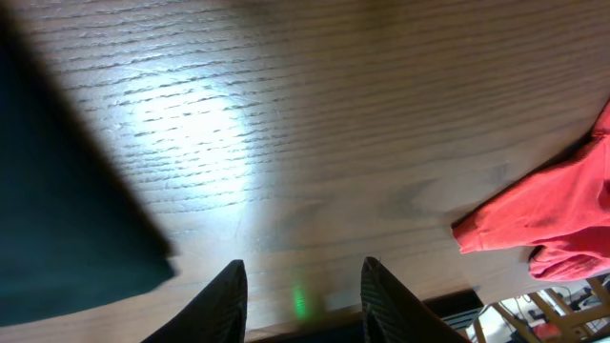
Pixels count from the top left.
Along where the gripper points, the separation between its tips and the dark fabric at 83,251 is 7.3 centimetres.
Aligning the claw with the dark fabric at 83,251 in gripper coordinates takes 13.0 centimetres left and 4.8 centimetres down.
